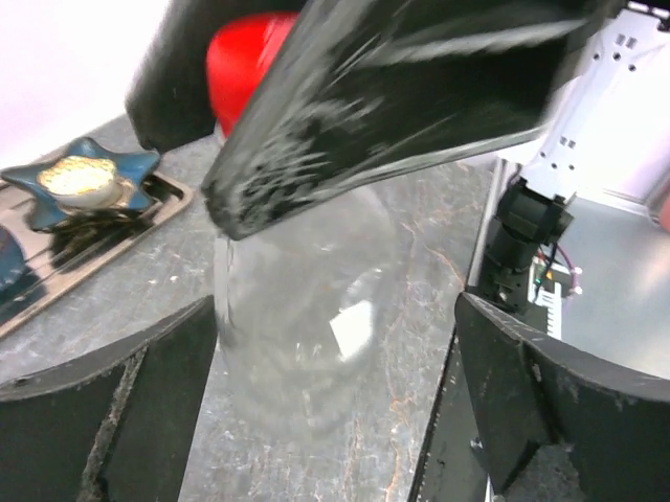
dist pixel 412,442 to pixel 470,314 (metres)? 0.331 metres
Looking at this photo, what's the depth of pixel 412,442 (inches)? 16.3 inches.
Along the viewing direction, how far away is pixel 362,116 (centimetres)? 7.5 centimetres, roughly.
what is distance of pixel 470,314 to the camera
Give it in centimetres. About 13.3 centimetres from the camera.
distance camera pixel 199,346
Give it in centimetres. It's about 12.9 centimetres away.
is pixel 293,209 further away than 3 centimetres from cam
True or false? True
